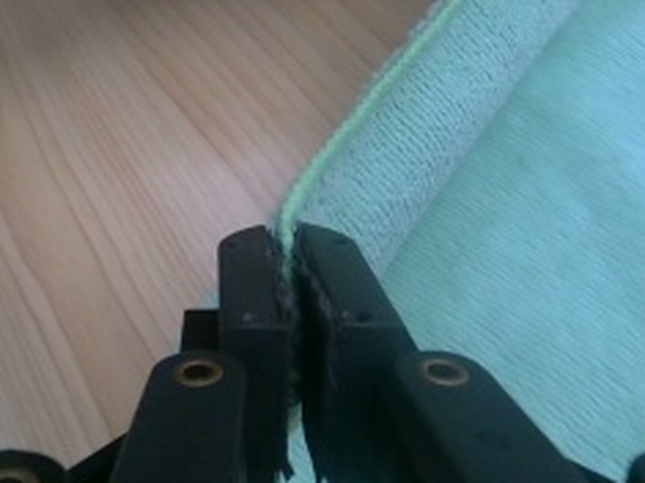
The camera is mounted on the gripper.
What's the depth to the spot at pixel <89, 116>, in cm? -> 18.9 centimeters
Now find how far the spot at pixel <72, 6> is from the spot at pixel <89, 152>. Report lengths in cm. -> 7.1 centimeters
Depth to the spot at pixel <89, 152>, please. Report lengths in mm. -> 182 millimeters
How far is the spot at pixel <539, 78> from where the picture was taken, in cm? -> 21.2 centimeters
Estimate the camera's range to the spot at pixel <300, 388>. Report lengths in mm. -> 93 millimeters
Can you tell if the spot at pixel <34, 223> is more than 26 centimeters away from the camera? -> no
